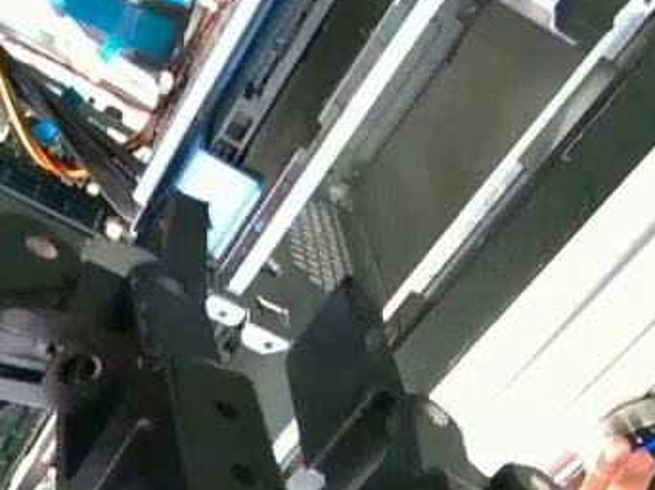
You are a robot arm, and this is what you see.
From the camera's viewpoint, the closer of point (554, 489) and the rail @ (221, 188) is point (554, 489).
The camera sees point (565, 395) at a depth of 467mm.
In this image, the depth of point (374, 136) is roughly 375mm.
